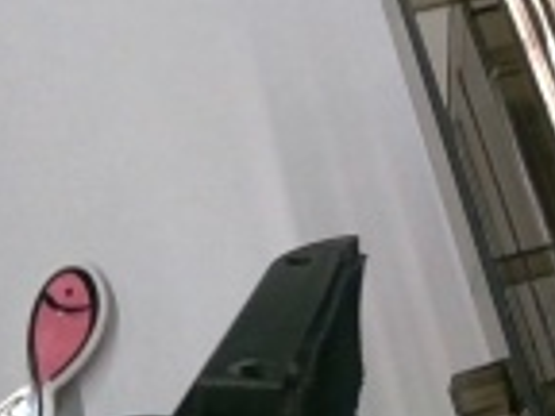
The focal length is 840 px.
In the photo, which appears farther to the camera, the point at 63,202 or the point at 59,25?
the point at 59,25

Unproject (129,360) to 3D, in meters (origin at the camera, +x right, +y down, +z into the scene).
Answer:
(-0.041, 0.045, 0.256)

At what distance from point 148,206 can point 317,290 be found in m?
0.190

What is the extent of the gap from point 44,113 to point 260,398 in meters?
0.239

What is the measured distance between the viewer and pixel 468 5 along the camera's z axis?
0.640ft

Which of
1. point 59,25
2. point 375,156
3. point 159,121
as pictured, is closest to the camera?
point 375,156

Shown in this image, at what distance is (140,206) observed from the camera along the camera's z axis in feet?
0.905

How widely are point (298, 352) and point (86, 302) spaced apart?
0.629ft

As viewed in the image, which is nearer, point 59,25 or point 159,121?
point 159,121

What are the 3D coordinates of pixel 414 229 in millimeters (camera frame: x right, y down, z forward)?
(42, 6, 254)

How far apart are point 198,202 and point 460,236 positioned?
3.32 inches

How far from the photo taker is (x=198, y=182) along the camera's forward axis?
27.5 centimetres

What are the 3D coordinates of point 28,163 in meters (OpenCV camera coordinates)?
(-0.077, -0.014, 0.289)

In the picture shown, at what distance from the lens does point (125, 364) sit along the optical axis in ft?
0.839

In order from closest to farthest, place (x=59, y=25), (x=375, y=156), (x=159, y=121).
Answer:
(x=375, y=156) → (x=159, y=121) → (x=59, y=25)

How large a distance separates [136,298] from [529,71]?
0.150 metres

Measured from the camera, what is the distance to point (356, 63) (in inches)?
11.10

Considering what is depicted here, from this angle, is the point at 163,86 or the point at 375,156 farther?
the point at 163,86

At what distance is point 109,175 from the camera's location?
28.2 centimetres

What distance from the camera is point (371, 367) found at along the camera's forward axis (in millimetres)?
240

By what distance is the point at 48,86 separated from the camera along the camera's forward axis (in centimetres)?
30.1

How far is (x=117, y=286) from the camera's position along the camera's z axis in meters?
0.266
